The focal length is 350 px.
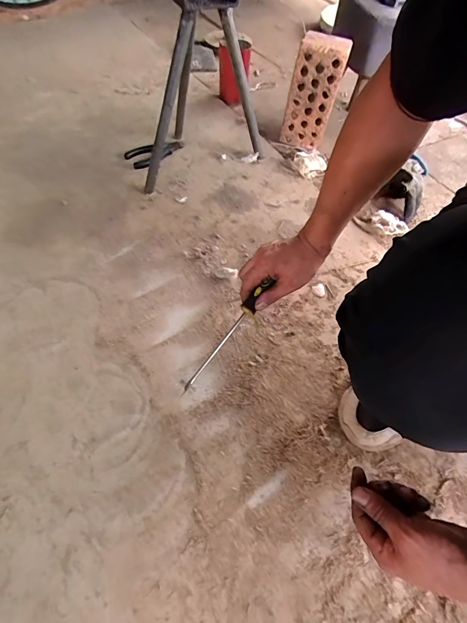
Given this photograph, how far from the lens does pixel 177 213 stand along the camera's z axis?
759 millimetres

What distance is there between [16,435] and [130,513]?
19.7cm

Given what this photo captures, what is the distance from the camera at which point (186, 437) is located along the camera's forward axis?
1.655 feet

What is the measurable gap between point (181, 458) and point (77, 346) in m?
0.251

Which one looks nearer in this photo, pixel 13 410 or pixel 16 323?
pixel 13 410

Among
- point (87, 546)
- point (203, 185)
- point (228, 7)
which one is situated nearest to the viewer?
point (87, 546)

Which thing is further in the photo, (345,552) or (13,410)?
(13,410)

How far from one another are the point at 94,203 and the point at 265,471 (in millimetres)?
643

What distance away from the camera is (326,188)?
46.1cm

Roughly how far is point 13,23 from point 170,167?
90.3 cm

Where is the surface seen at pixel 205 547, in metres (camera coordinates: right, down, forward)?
(-0.035, 0.291, 0.432)

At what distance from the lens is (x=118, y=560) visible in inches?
16.55

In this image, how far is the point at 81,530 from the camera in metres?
0.435

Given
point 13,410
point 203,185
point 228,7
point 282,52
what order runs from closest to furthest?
point 13,410 < point 228,7 < point 203,185 < point 282,52

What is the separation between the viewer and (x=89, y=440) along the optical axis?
1.619ft

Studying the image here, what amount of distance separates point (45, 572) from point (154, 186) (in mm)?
705

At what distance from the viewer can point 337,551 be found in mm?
437

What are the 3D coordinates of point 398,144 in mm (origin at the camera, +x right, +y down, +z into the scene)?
(197, -199, 416)

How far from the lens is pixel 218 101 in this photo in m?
1.040

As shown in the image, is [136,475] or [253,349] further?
[253,349]

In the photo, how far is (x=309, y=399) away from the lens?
0.543 metres

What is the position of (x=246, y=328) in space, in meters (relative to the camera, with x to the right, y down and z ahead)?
(0.023, 0.030, 0.610)

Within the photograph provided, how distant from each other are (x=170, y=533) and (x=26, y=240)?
0.592m
